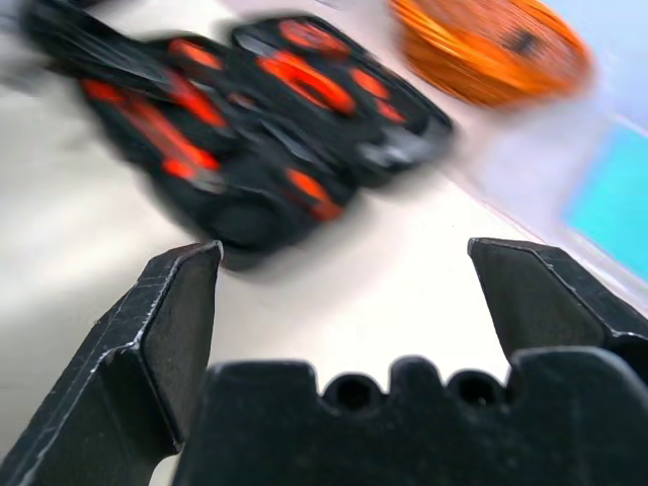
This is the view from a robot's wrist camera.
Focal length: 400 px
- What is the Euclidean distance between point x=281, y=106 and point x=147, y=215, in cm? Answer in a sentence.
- The Euclidean distance from point x=281, y=106 to point x=147, y=215 measures 14.8 cm.
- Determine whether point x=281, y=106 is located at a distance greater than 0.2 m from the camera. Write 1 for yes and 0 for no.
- 1
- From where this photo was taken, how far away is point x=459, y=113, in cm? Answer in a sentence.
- The range from the camera to point x=459, y=113 is 45.5 cm.
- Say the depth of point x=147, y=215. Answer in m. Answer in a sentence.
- Point x=147, y=215 is at a depth of 0.272 m.
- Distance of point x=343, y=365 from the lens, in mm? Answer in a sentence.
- The depth of point x=343, y=365 is 243 mm.
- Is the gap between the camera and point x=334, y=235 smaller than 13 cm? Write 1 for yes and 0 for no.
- 0
